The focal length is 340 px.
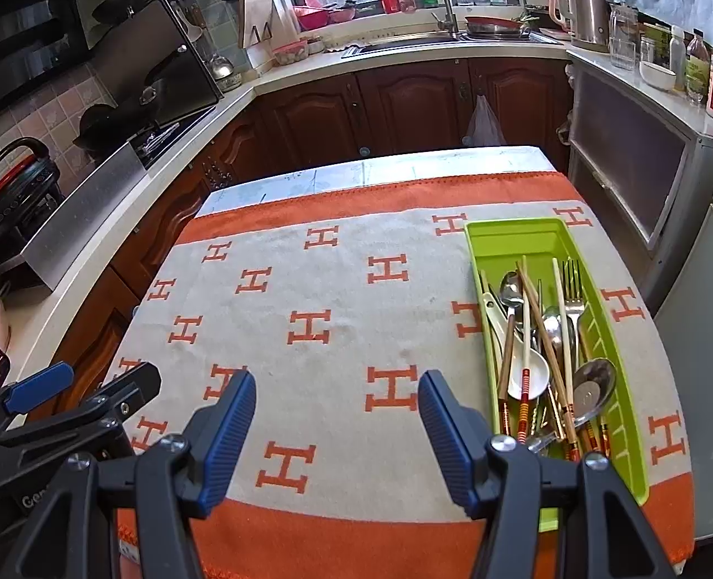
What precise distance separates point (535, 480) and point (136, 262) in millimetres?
678

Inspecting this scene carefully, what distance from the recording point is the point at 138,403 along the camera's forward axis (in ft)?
0.420

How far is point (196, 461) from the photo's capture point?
7.0cm

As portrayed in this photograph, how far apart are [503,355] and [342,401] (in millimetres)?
148

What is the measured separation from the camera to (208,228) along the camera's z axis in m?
0.558

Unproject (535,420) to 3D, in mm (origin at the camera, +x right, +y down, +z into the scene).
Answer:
(140, 101, 224)

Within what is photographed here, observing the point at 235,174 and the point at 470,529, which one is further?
the point at 235,174

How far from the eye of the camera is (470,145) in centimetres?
104.4

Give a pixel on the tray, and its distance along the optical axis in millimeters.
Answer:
(591, 314), 260 millimeters

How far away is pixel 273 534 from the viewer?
0.723 ft

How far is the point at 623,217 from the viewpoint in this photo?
67.9cm

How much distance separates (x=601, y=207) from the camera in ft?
2.777

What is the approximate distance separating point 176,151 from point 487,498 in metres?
0.828

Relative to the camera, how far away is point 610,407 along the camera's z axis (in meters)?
0.211

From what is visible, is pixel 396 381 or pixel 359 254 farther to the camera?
pixel 359 254

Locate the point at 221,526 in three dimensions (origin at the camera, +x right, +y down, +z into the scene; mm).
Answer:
(-115, 210, 228)

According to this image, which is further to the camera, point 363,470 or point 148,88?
point 148,88

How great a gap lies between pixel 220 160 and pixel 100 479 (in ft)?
3.012
